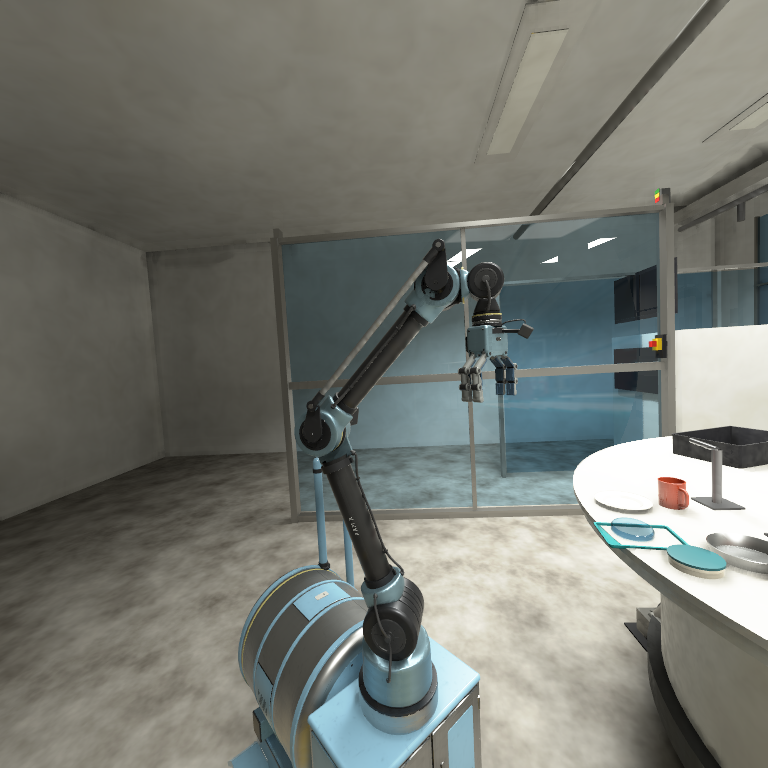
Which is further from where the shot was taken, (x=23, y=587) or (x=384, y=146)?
(x=384, y=146)

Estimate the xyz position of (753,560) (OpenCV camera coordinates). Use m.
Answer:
(0.952, 0.455, 0.916)

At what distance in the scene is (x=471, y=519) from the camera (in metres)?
3.19

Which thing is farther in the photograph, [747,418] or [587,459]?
[747,418]

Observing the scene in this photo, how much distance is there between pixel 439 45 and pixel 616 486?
2.98 meters

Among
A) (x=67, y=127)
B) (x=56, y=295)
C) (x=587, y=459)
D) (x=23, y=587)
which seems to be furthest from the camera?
(x=56, y=295)

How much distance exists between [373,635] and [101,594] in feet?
8.50

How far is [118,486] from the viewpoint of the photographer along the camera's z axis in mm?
4780

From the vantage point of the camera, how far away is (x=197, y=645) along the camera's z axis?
190.2cm

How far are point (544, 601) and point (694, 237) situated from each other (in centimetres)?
627.6

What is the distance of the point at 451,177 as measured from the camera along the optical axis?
4233 millimetres

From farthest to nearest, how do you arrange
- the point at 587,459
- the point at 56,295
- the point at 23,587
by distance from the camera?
the point at 56,295
the point at 23,587
the point at 587,459

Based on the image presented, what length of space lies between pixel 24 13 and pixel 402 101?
2421mm

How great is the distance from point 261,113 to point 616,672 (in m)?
4.36

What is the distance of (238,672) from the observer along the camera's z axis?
1.72m

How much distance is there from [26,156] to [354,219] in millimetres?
3535

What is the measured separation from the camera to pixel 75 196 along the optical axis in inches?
163.94

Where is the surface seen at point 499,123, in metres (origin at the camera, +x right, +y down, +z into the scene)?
(1.061, -2.394, 3.268)

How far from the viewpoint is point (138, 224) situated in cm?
502.8

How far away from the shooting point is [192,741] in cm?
140.6

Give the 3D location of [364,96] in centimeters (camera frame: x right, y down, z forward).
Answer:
(-15.7, -232.1, 287.1)

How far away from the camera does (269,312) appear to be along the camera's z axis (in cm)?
607.2

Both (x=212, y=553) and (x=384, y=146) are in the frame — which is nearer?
(x=212, y=553)
